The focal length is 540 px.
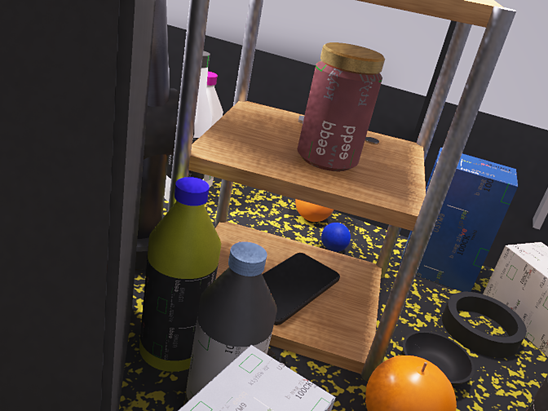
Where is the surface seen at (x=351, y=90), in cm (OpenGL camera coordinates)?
(7.2, 10.7, -50.7)

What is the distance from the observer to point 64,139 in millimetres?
245

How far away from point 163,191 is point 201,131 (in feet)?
0.49

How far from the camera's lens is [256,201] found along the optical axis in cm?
89.6

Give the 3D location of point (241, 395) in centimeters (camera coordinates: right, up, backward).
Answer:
(-2.0, -11.5, -32.6)

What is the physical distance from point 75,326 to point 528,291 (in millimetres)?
592

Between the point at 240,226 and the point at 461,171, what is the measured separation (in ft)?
1.01

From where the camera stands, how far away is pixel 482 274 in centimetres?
82.5

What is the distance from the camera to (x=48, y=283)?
283mm

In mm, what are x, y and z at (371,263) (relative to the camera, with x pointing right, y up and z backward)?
(136, -82, -762)

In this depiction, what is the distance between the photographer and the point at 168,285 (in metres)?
0.49

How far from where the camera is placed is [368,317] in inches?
25.75

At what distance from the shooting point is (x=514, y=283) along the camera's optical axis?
0.72 meters

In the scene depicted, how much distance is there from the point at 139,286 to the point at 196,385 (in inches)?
8.03

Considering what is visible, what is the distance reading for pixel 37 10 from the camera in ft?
0.71

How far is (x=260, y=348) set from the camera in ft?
1.49

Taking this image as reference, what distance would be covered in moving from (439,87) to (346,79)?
18.5 cm
